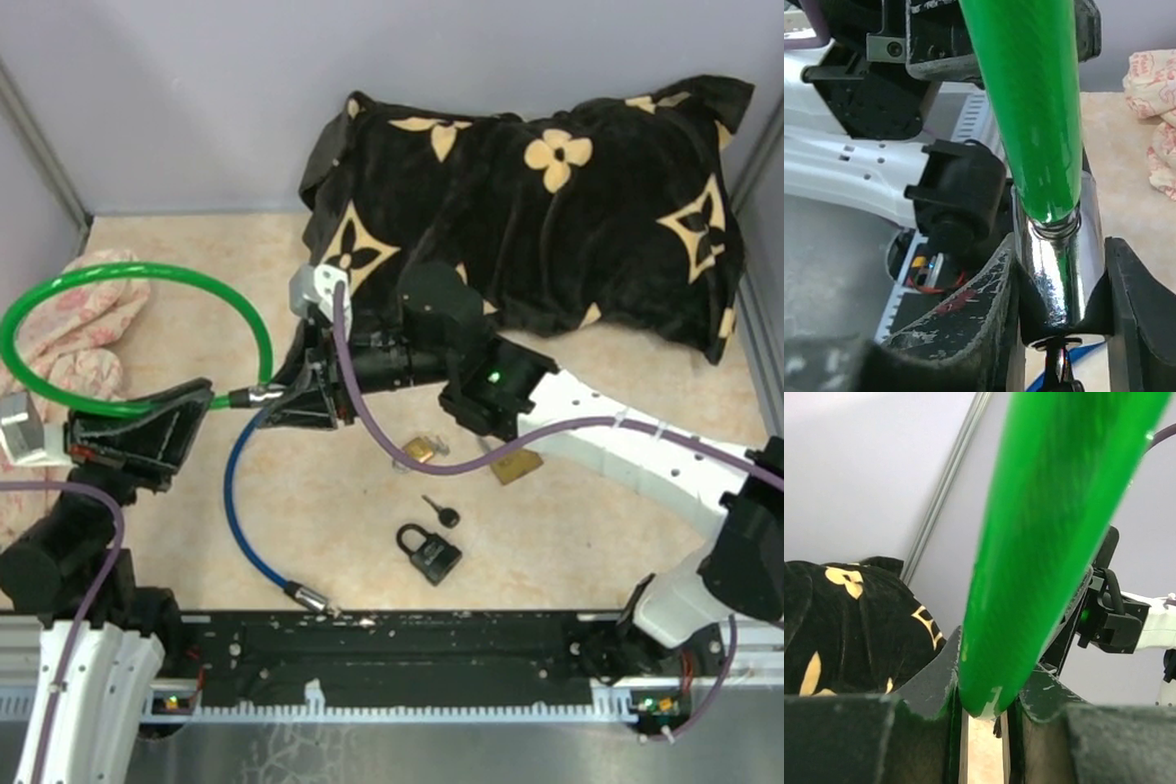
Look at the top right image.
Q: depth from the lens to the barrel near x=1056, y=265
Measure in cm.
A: 11.6 centimetres
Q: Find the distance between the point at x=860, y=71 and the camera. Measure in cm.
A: 32.0 centimetres
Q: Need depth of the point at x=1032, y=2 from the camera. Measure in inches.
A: 2.8 inches
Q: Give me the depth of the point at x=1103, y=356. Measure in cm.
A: 44.2 centimetres
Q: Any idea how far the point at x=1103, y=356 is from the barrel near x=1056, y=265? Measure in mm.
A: 365 millimetres
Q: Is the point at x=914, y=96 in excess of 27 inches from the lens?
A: nope
